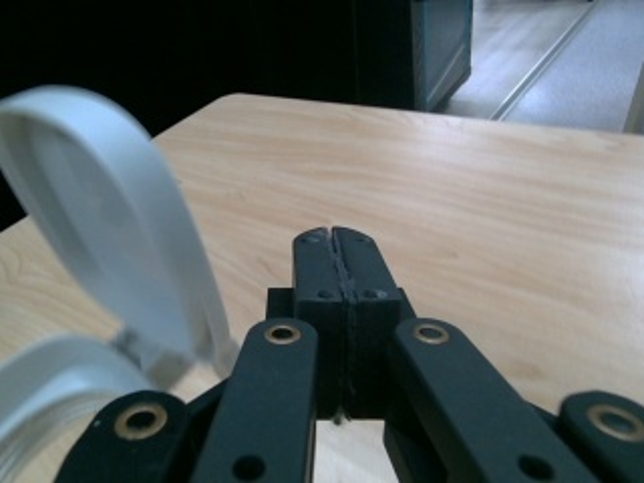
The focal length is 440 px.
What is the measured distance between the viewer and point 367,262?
94 mm

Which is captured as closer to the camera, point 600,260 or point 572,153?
point 600,260

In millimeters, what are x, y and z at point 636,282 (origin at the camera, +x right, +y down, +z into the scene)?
(171, 22, 247)

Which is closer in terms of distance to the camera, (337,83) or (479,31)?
(337,83)

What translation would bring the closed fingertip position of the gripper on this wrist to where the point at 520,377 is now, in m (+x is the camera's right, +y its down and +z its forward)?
(0.093, 0.059, 0.104)

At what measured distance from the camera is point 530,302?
0.816 ft

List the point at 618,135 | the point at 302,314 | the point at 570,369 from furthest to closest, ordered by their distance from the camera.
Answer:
the point at 618,135 > the point at 570,369 > the point at 302,314

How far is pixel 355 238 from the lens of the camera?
0.370 ft

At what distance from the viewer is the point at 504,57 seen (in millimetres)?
2100

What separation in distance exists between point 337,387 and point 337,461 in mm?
137

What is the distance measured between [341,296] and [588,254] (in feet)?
0.797

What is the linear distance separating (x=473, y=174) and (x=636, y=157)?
0.368 feet

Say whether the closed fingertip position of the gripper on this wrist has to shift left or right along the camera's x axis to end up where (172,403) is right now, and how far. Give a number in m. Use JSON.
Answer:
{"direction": "left", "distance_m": 0.022}

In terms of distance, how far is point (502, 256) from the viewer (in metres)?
0.278

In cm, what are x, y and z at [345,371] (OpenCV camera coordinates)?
(0.4, 2.4, 8.2)

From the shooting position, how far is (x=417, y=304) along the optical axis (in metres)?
0.261

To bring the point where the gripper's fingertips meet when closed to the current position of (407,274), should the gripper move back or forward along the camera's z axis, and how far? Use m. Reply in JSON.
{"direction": "forward", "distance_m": 0.167}

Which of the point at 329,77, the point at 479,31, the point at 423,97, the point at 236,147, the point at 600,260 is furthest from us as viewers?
the point at 479,31

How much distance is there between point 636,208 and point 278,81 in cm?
111.9

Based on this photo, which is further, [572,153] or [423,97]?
[423,97]

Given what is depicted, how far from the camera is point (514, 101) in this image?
175.2 centimetres

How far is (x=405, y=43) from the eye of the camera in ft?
4.278

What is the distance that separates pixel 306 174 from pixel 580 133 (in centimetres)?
22.8

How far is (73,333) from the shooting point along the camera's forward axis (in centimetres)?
29.1

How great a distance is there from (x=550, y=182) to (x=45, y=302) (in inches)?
15.25

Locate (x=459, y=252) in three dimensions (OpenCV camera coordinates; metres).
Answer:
(0.088, 0.007, 0.288)

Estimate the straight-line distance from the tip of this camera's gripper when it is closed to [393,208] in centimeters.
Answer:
23.0
